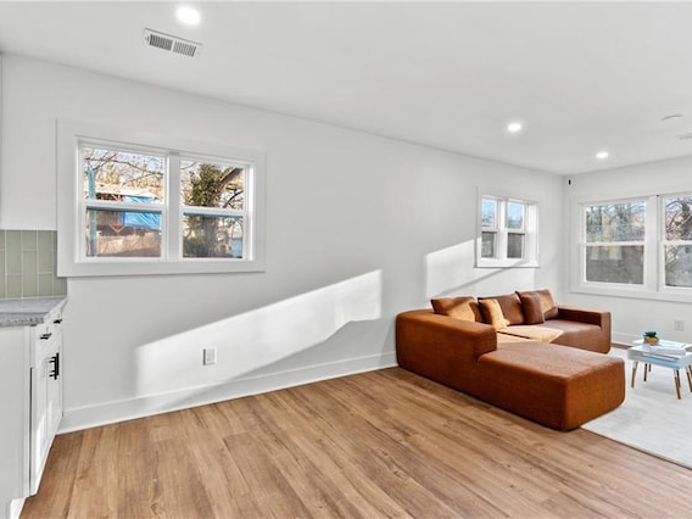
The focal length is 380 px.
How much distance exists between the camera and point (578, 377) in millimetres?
2800

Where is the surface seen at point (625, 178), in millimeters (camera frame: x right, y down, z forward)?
(3974, -1155, 5528)

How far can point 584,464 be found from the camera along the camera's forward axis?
2.33 metres

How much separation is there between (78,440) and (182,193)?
1914 millimetres

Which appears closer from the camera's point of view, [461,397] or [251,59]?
[251,59]

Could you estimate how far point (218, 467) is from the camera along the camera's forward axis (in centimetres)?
222

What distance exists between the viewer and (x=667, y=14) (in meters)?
2.07

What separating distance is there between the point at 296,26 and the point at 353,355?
117 inches

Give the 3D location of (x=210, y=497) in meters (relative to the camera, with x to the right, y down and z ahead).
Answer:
(-0.71, 1.23, 1.95)

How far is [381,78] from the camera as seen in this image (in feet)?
9.27

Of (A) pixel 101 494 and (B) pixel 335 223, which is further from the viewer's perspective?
(B) pixel 335 223

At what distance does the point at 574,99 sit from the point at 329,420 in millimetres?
3245

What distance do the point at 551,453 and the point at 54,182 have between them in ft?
12.3

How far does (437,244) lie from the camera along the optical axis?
184 inches

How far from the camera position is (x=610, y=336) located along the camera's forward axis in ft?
17.0

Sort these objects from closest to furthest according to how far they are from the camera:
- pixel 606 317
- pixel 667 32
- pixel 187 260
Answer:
pixel 667 32
pixel 187 260
pixel 606 317

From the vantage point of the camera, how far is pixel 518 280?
565 centimetres

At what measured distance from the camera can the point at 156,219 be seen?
301 centimetres

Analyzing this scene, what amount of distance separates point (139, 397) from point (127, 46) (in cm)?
245

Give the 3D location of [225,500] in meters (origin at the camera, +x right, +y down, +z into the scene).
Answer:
(-0.62, 1.24, 1.93)

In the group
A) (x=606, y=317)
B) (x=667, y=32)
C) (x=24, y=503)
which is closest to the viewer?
(x=24, y=503)

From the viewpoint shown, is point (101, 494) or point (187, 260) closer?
point (101, 494)

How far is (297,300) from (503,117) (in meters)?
2.60
